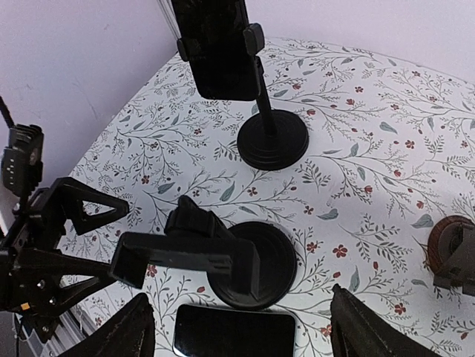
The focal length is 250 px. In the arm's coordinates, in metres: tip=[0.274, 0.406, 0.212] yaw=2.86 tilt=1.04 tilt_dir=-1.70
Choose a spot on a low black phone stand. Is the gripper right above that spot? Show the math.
Low black phone stand: at (248, 259)
Where the gripper would land: (287, 316)
Gap right in the picture ≈ 0.004 m
Gap up in the picture ≈ 0.019 m
Picture right, in the arm's axes = (cos(yaw), sin(yaw)) = (cos(2.86), sin(2.86)) = (-0.961, 0.278)
Picture up, in the arm's axes = (-sin(yaw), cos(yaw)) = (-0.278, -0.961)
Move = gap right * picture right + gap up * picture up = 0.004 * (-0.961, 0.278) + 0.019 * (-0.278, -0.961) = (-0.009, -0.017) m
Goal = tip + move = (0.274, 0.406) + (-0.009, -0.017) = (0.265, 0.389) m
Distance to move = sqrt((-0.009)^2 + (-0.017)^2) = 0.019 m
Lined up (within 0.02 m)? 0.019 < 0.02, so yes
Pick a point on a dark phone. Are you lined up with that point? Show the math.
Dark phone: at (213, 24)
Where the gripper would land: (287, 316)
Gap right in the picture ≈ -0.013 m
Gap up in the picture ≈ 0.212 m
Picture right, in the arm's axes = (cos(yaw), sin(yaw)) = (cos(2.86), sin(2.86)) = (-0.961, 0.278)
Picture up, in the arm's axes = (-sin(yaw), cos(yaw)) = (-0.278, -0.961)
Move = gap right * picture right + gap up * picture up = -0.013 * (-0.961, 0.278) + 0.212 * (-0.278, -0.961) = (-0.046, -0.207) m
Goal = tip + move = (0.274, 0.406) + (-0.046, -0.207) = (0.228, 0.199) m
Distance to move = sqrt((-0.046)^2 + (-0.207)^2) = 0.212 m
Lined up (within 0.02 m)? 0.212 >= 0.02, so no
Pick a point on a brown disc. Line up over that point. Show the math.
Brown disc: at (436, 262)
Where the gripper would land: (287, 316)
Gap right in the picture ≈ 0.189 m
Gap up in the picture ≈ 0.029 m
Picture right, in the arm's axes = (cos(yaw), sin(yaw)) = (cos(2.86), sin(2.86)) = (-0.961, 0.278)
Picture up, in the arm's axes = (-sin(yaw), cos(yaw)) = (-0.278, -0.961)
Move = gap right * picture right + gap up * picture up = 0.189 * (-0.961, 0.278) + 0.029 * (-0.278, -0.961) = (-0.190, 0.025) m
Goal = tip + move = (0.274, 0.406) + (-0.190, 0.025) = (0.084, 0.431) m
Distance to move = sqrt((-0.190)^2 + 0.025^2) = 0.192 m
Lined up to begin with (within 0.02 m)? 0.192 >= 0.02, so no
